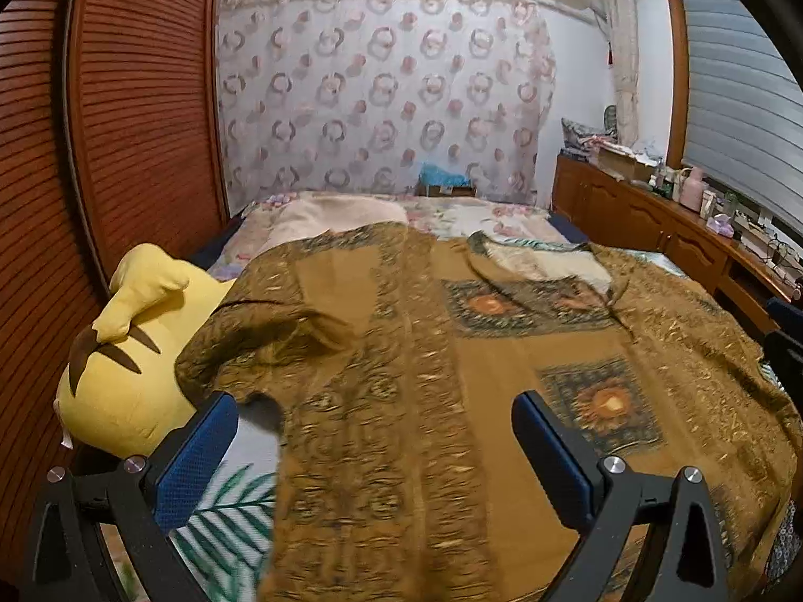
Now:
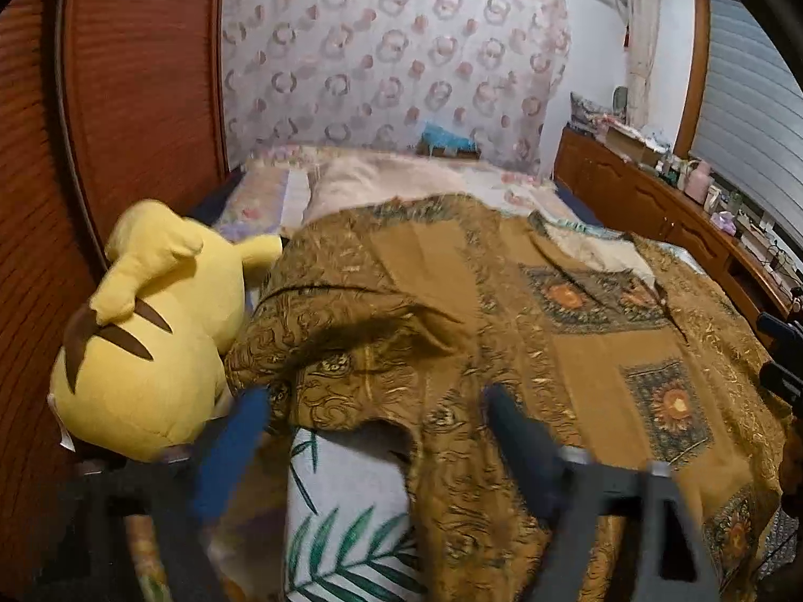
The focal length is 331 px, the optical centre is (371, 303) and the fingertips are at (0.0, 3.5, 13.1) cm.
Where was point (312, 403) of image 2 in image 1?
[223, 386]
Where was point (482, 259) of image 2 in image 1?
[393, 276]
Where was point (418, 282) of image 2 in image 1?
[322, 295]
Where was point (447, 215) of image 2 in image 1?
[370, 241]
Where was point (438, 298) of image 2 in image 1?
[334, 307]
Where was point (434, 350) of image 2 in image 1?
[324, 348]
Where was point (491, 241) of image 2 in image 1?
[413, 261]
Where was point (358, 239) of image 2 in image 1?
[287, 266]
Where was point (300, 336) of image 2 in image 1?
[220, 335]
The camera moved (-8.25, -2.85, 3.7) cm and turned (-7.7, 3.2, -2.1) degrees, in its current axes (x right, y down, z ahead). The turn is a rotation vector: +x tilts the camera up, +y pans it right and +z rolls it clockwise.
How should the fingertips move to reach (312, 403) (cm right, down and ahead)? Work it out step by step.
Match in image 1: (223, 386)
Lens distortion: too large to triangulate
Depth ≈ 16.9 cm
Right of the camera ≈ -3.2 cm
Down from the camera ≈ 5.3 cm
From the fingertips = (right, down, depth) − fingertips = (-3.2, 5.3, 16.9) − (0.0, 3.5, 13.1) = (-3.2, 1.8, 3.8) cm
Between the fingers? no
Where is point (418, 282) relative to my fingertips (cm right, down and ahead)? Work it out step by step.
Match in image 1: (322, 295)
Lens distortion: small
With the camera's turn undone = (322, 295) rotated by (7.7, -3.2, 2.1) degrees = (303, 248)
Parallax in x = 303 − 418 = -115 px
Pixels from centre = 303 − 371 = -68 px
Depth = (focal length × move right − pixels from centre × move ahead) ÷ parallax = (331 × (-8.25) − (-68) × 3.7) ÷ (-115) = (-2730.75 − (-251.6)) ÷ (-115) = -2479.15 ÷ (-115) = 21.6 cm
Right of the camera = (x − centre x) × depth ÷ focal length = (418 − 371) × 21.6 ÷ 331 = 3.1 cm
Down from the camera = (y − centre y) × depth ÷ focal length = (282 − 303) × 21.6 ÷ 331 = -1.4 cm
From the fingertips = (right, down, depth) − fingertips = (3.1, -1.4, 21.6) − (0.0, 3.5, 13.1) = (3.1, -4.9, 8.5) cm
Between the fingers? no
